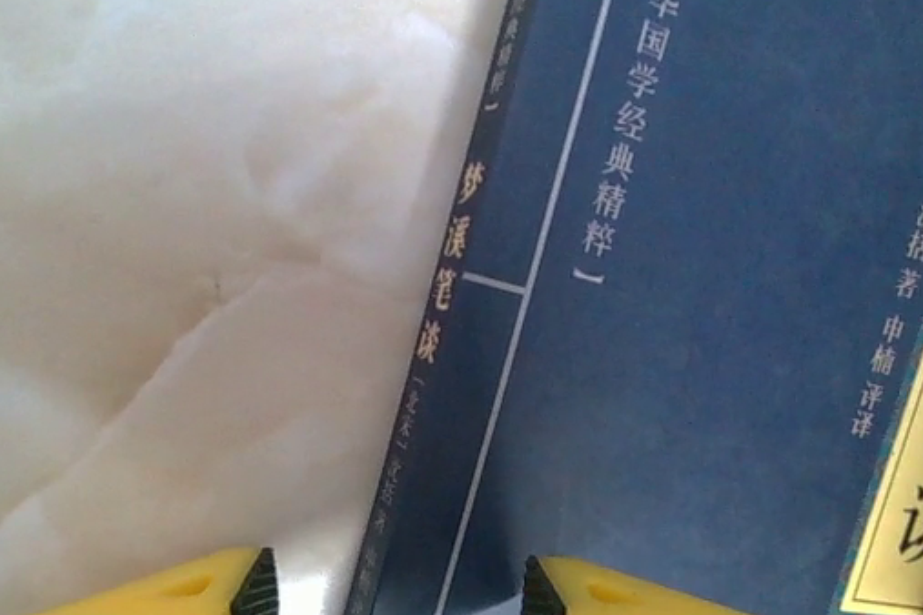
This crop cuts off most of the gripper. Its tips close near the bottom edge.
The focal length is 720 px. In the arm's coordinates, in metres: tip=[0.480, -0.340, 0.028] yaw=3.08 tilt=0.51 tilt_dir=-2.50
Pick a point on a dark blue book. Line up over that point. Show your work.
Dark blue book: pixel (701, 372)
Spot straight below the gripper: (396, 582)
Gap right in the image ~ 0.047 m
Gap up in the image ~ 0.026 m
Image right, in the arm's axes = (cos(yaw), sin(yaw)) = (cos(3.08), sin(3.08)) = (-0.998, 0.062)
Image up, in the arm's axes = (-sin(yaw), cos(yaw)) = (-0.062, -0.998)
Move = gap right * image right + gap up * image up = 0.047 * (-0.998, 0.062) + 0.026 * (-0.062, -0.998) = (-0.049, -0.023) m
Target = tip + move = (0.480, -0.340) + (-0.049, -0.023) = (0.431, -0.363) m
Distance to move = sqrt((-0.049)**2 + (-0.023)**2) = 0.054 m
Already lined up (within 0.02 m)? 0.054 >= 0.02, so no
